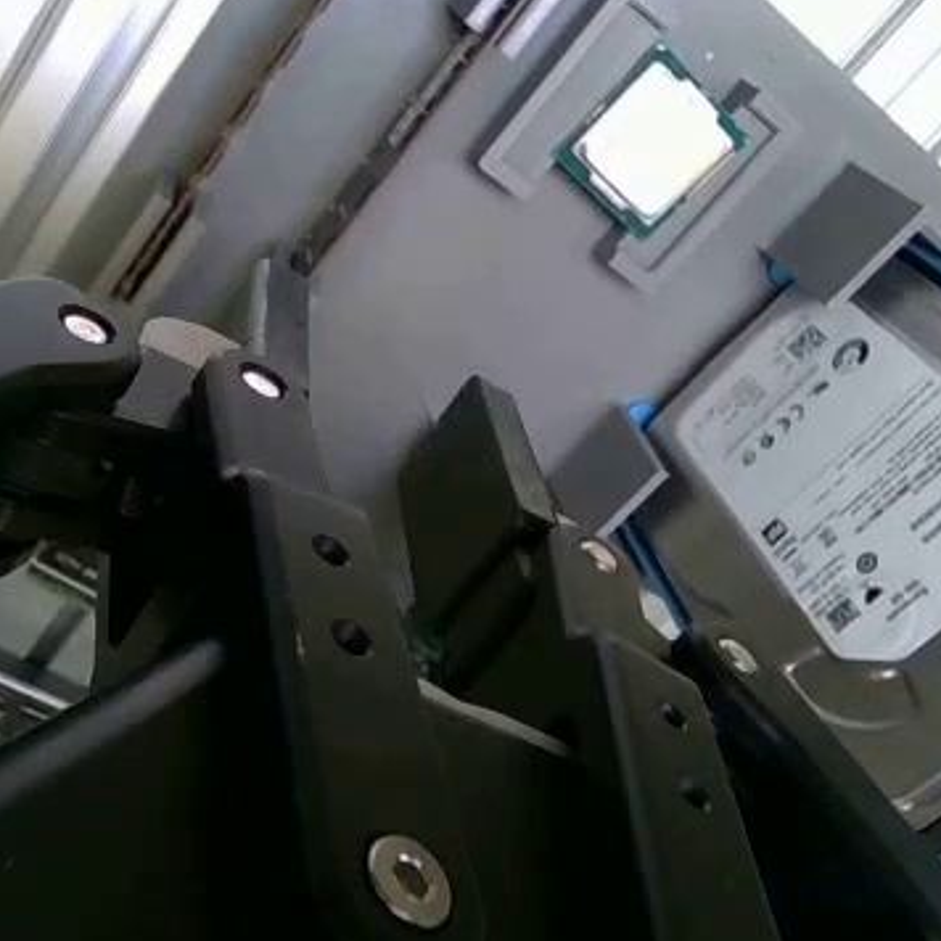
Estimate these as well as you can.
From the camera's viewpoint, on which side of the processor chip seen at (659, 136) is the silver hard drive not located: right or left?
left
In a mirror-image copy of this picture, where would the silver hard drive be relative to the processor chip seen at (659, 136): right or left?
left
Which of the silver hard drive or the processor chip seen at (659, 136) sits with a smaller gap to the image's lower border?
the silver hard drive
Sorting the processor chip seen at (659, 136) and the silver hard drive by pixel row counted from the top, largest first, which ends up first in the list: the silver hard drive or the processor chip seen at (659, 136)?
the silver hard drive
